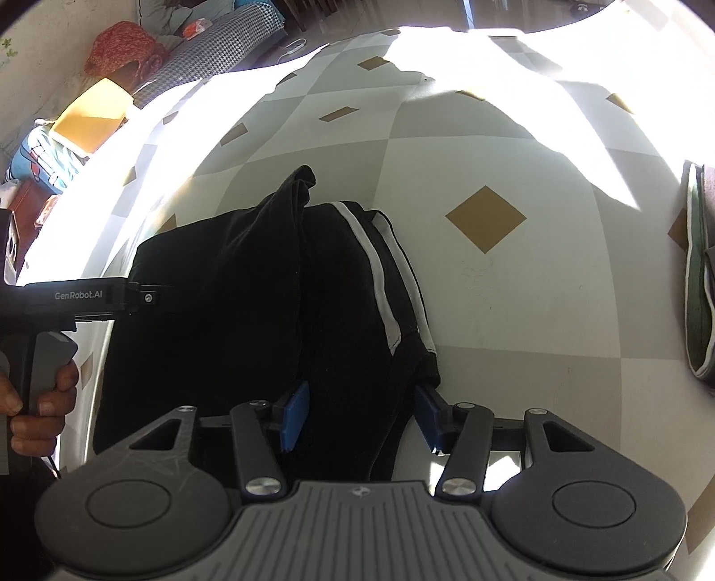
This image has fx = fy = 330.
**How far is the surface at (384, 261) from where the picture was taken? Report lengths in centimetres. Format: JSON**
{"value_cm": 18.4}

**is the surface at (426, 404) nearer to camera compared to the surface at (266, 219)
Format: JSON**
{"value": true}

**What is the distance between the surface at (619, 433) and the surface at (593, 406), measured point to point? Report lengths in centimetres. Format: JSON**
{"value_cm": 2.2}

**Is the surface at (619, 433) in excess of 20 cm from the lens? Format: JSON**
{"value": false}

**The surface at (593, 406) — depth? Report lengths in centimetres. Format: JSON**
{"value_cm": 13.7}

